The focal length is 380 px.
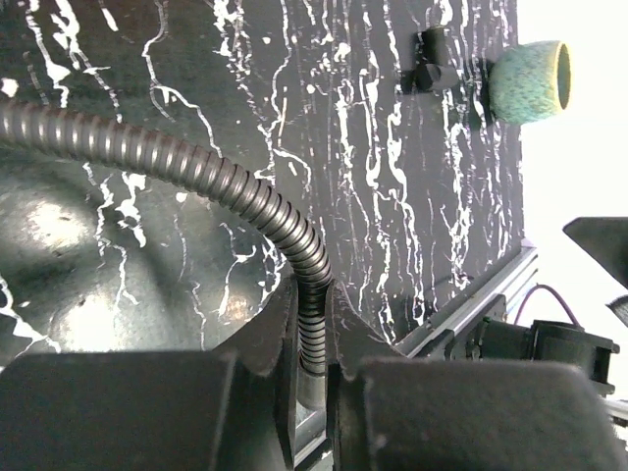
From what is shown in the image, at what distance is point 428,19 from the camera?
16.21 inches

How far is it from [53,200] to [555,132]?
29.39 inches

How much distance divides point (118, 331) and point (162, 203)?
0.073m

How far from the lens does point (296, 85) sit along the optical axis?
282 millimetres

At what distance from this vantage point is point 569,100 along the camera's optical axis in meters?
0.530

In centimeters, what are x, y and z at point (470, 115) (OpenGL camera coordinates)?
(20.4, 16.3, -50.1)

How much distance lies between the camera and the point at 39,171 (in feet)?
0.570

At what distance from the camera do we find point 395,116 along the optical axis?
37.6 centimetres

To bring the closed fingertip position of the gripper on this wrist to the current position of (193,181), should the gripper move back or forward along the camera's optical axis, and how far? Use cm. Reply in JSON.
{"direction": "back", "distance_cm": 4.0}

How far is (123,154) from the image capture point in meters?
0.103

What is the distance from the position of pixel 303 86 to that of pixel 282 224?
0.201 m

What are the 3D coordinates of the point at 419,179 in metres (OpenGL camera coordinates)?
(0.113, 0.065, -0.415)

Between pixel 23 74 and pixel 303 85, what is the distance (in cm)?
17.5

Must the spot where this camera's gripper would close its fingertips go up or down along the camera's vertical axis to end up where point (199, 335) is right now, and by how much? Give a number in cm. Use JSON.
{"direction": "down", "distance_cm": 4.0}

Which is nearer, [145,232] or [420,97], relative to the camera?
[145,232]

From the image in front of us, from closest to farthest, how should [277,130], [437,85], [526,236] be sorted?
[277,130] < [437,85] < [526,236]

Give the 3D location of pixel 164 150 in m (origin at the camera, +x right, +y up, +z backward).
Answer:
(-0.041, 0.024, -0.104)

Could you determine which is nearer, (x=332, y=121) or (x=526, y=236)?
(x=332, y=121)

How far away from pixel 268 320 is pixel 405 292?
1.077 feet

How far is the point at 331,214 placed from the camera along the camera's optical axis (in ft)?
1.039

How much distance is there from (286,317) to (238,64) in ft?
0.656

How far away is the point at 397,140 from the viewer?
38.1cm

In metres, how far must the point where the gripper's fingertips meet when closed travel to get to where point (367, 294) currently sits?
0.218

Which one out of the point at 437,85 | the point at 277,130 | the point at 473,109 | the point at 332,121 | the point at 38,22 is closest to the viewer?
the point at 38,22

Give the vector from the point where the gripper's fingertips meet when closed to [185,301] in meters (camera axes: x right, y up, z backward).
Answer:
(-0.076, -0.018, -0.080)

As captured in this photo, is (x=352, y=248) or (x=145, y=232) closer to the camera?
(x=145, y=232)

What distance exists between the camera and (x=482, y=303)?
1.842ft
